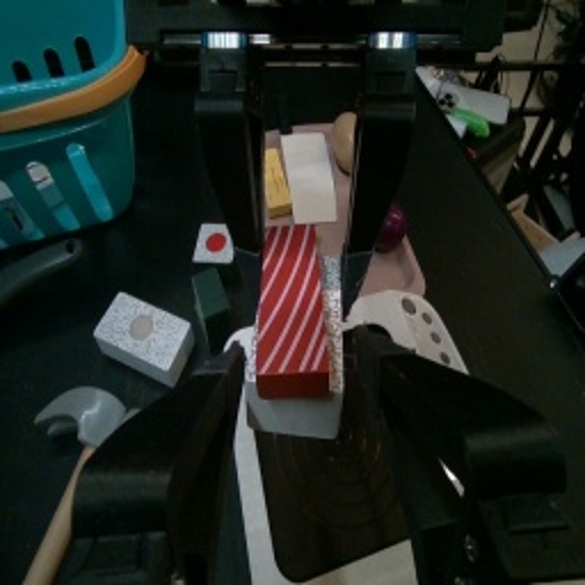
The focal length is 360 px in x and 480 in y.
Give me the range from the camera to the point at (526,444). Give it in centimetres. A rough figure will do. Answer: 7 centimeters
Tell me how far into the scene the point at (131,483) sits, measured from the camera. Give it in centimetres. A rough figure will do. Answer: 7 centimeters
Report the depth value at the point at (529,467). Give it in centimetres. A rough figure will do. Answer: 7 centimeters
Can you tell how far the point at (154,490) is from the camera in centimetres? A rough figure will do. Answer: 7 centimeters
